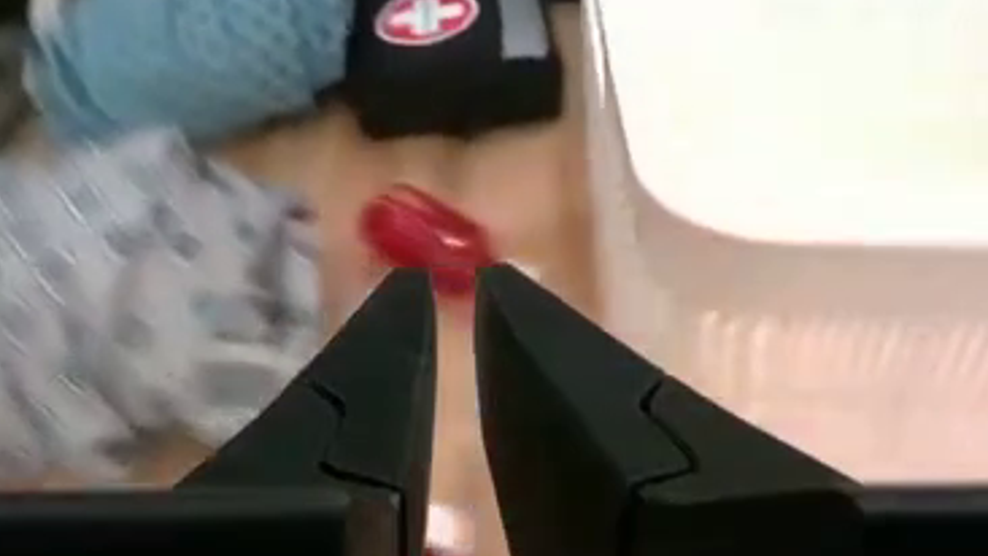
the grey cloth at [55, 309] lateral offset from jaws ... 14.3cm to the left
